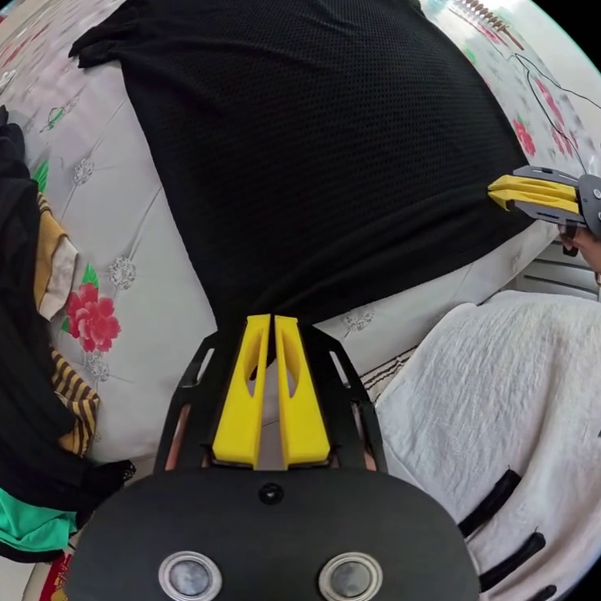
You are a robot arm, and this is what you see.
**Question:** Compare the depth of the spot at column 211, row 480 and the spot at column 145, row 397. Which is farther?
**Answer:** The spot at column 145, row 397

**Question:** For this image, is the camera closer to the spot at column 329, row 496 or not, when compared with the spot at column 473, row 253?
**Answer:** Yes

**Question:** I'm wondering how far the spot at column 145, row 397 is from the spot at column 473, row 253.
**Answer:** 47cm

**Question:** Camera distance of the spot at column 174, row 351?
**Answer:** 22cm

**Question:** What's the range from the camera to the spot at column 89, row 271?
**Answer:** 19cm

